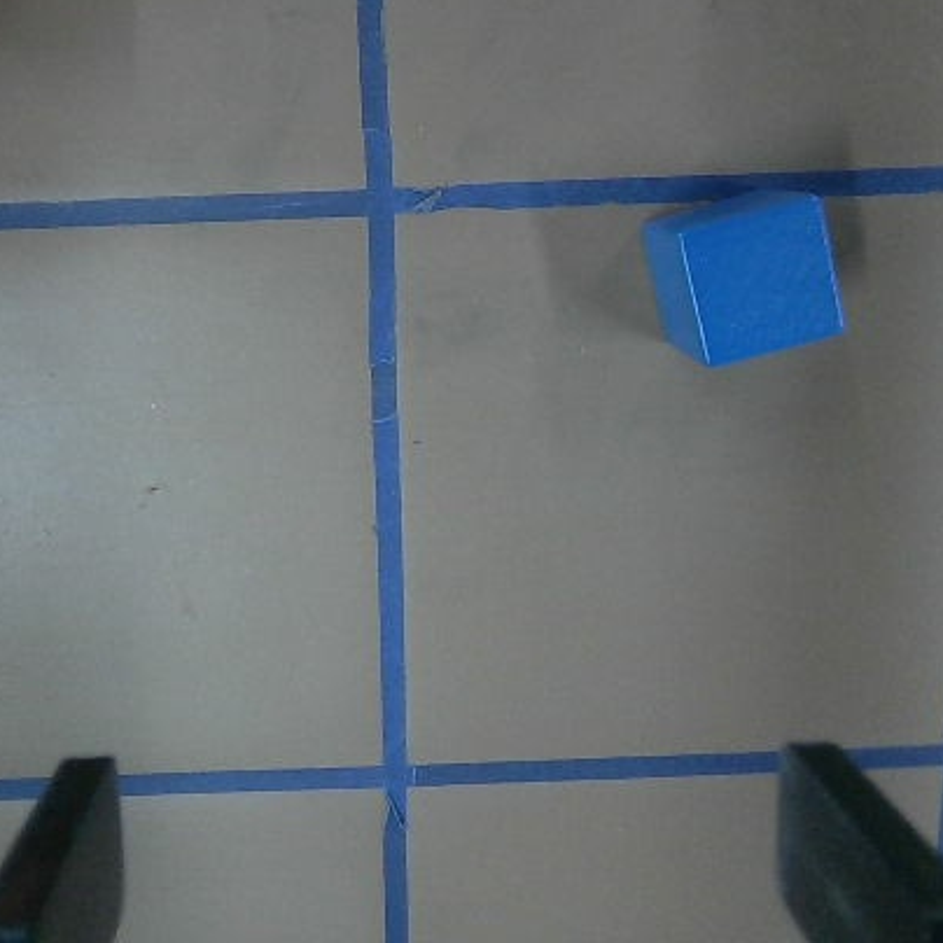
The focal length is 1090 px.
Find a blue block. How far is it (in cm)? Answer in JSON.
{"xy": [743, 264], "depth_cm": 36.5}
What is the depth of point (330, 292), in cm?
41.6
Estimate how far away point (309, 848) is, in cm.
46.4
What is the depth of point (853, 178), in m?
0.41
